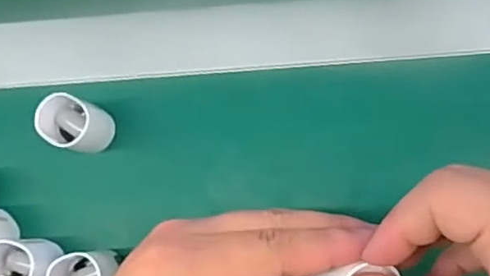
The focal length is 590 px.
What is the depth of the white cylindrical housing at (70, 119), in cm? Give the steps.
Opposite edges: (35, 109), (111, 143)
Actual size: about 4.8 cm
Apparent size = sqrt((111 - 35)^2 + (143 - 109)^2) = 83 px
Distance = focal length * actual size / apparent size = 590 * 4.8 / 83 = 34.1 cm
